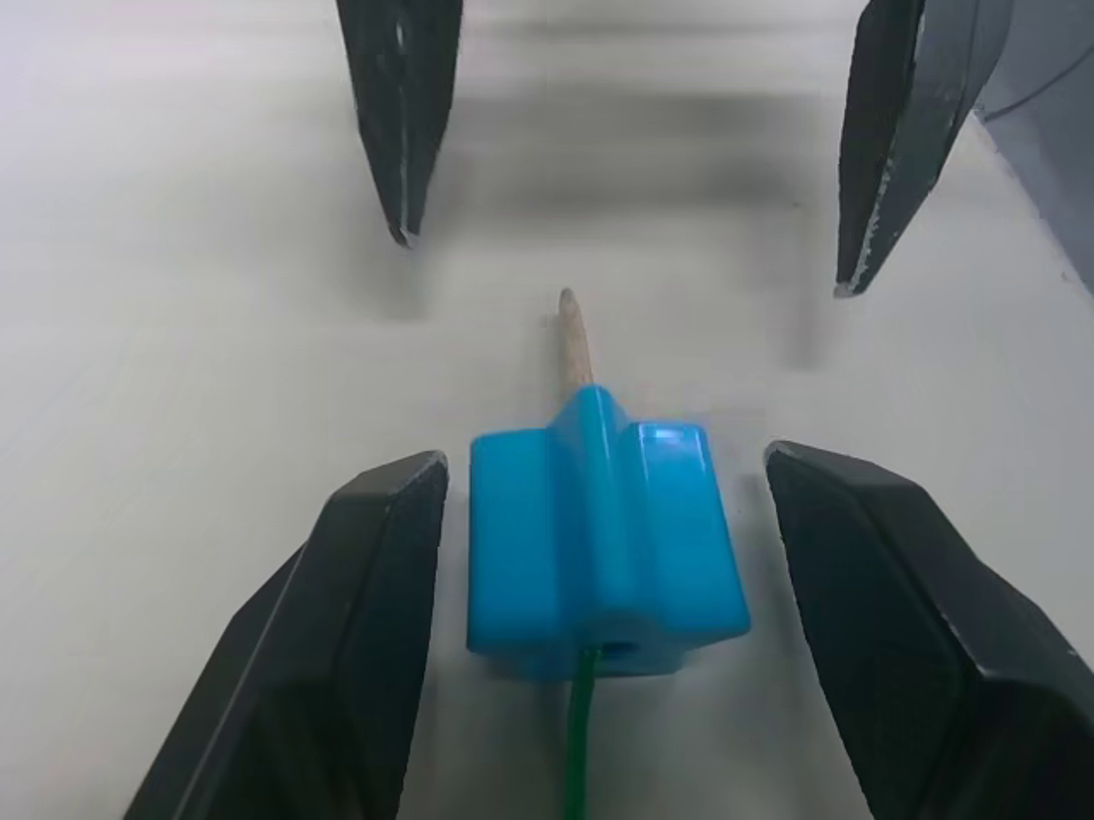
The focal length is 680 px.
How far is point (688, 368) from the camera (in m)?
0.116
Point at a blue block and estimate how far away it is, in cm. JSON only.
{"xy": [602, 545], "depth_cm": 7.7}
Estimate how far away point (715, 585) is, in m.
0.080
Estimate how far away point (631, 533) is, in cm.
7.9
